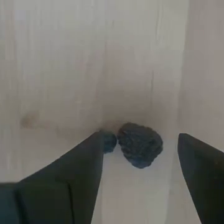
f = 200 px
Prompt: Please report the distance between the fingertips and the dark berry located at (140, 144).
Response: 0.009 m

